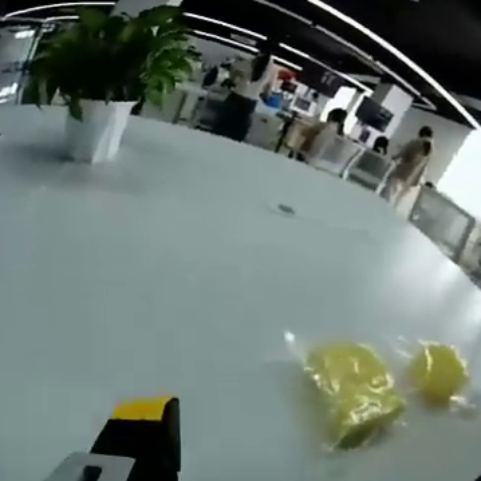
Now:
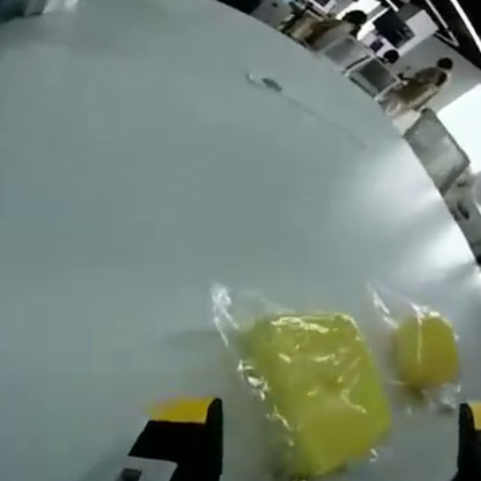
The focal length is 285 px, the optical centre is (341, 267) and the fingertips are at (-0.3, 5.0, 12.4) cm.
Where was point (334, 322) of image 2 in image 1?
[355, 347]
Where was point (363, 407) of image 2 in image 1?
[383, 407]
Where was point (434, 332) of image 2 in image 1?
[440, 356]
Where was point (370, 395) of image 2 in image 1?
[388, 399]
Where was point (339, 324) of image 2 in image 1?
[359, 349]
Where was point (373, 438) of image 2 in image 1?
[392, 428]
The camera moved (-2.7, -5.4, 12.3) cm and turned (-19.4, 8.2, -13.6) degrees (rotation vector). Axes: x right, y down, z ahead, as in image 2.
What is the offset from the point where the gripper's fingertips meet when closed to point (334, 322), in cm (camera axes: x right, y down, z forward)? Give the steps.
Match in image 1: (355, 347)
Lens distortion: small
Without the rotation = (355, 347) rotated by (19.4, -8.2, 13.6) degrees = (307, 246)
Shift in y = 246 − 322 = -76 px
Pixels from centre = 246 − 267 = -21 px
Depth = (focal length × move down − pixels from centre × move ahead) / shift = (285 × (-5.4) − (-21) × 12.3) / (-76) = (-1539 − (-258.3)) / (-76) = -1280.7 / (-76) = 16.9 cm
Right of the camera = (x − centre x) × depth / focal length = (334 − 341) × 16.9 / 285 = -0.4 cm
Down from the camera = (y − centre y) × depth / focal length = (322 − 267) × 16.9 / 285 = 3.3 cm
Offset = (right, down, depth) − fingertips = (-0.4, 3.3, 16.9) − (-0.3, 5.0, 12.4) = (-0.1, -1.7, 4.5) cm
Between the fingers? no
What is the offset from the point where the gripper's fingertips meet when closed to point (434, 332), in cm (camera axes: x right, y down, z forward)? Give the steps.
Match in image 1: (440, 356)
Lens distortion: too large to triangulate
Depth ≈ 26.7 cm
Right of the camera ≈ 9.3 cm
Down from the camera ≈ 6.5 cm
Offset = (right, down, depth) − fingertips = (9.3, 6.5, 26.7) − (-0.3, 5.0, 12.4) = (9.6, 1.5, 14.3) cm
Between the fingers? no
